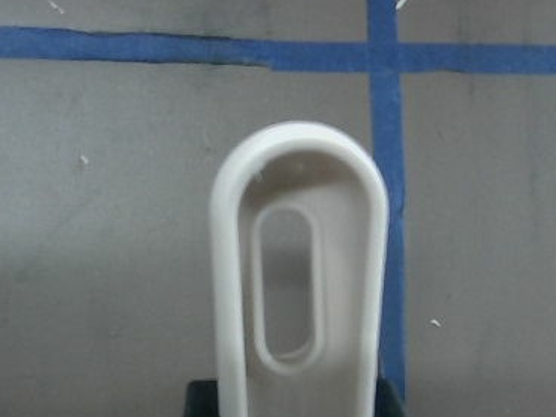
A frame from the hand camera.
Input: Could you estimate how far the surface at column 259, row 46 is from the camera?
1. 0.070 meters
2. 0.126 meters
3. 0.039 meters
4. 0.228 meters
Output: 4
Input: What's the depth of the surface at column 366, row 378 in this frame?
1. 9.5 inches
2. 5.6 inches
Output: 2
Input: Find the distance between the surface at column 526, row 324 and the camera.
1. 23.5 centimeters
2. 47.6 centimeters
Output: 1
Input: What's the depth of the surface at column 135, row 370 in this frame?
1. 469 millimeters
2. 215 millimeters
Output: 2
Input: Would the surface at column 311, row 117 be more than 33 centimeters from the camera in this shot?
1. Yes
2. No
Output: 2
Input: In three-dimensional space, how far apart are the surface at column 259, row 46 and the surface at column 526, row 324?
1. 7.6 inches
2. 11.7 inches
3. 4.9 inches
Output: 3
